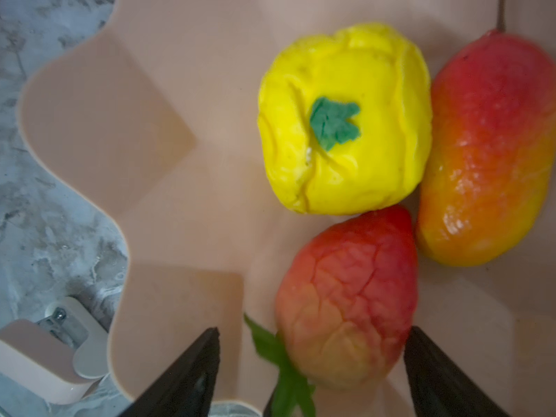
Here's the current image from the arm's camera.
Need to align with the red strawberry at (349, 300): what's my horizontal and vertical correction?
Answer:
0.5 inches right and 1.1 inches up
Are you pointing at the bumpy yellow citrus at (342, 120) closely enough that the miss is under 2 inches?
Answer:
no
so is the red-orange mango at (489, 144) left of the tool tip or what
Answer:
no
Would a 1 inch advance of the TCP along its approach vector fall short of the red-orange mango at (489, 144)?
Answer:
no
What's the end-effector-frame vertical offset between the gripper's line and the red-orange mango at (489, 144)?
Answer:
2.8 inches up
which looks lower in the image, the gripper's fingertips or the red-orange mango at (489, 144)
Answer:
the gripper's fingertips
